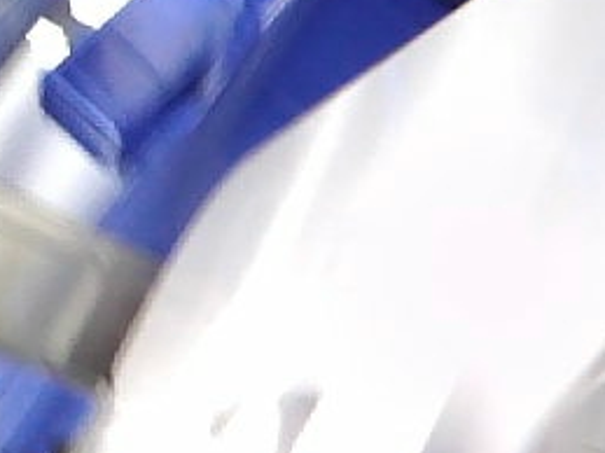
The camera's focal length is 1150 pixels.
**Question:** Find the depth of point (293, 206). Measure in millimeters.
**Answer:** 294 millimeters

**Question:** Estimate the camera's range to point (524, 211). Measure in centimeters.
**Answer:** 15.6 centimeters

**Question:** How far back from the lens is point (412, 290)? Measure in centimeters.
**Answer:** 18.2 centimeters

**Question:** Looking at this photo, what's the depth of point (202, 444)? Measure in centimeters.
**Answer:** 25.8 centimeters

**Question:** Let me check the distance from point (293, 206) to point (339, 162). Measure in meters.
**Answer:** 0.024 meters

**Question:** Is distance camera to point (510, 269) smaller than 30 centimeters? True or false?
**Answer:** true

